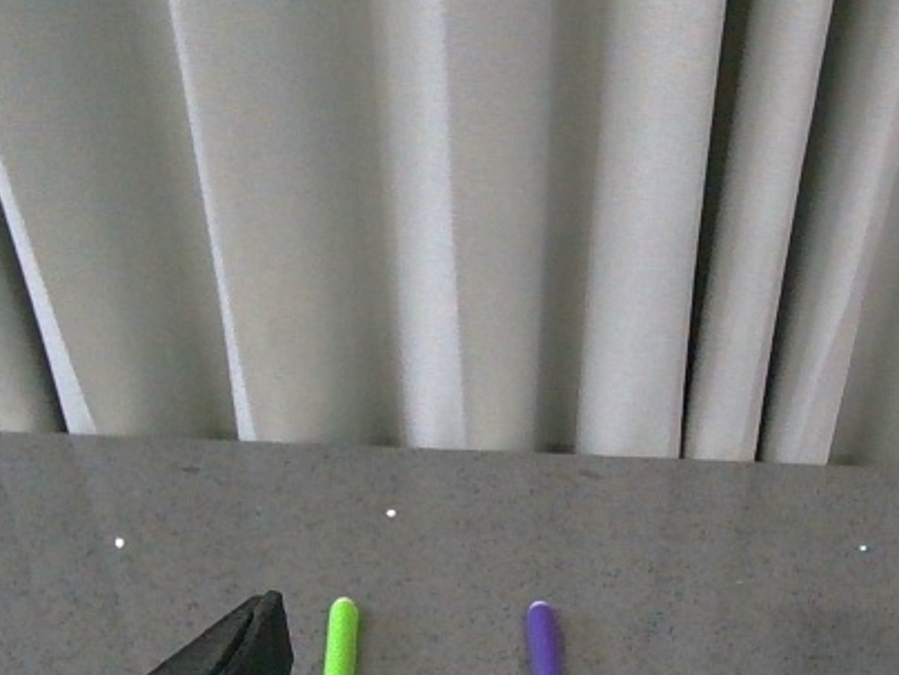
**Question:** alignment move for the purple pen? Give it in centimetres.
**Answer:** Left: 1.5 cm, then down: 26.3 cm.

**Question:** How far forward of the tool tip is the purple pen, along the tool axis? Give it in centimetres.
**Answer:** About 27.1 cm.

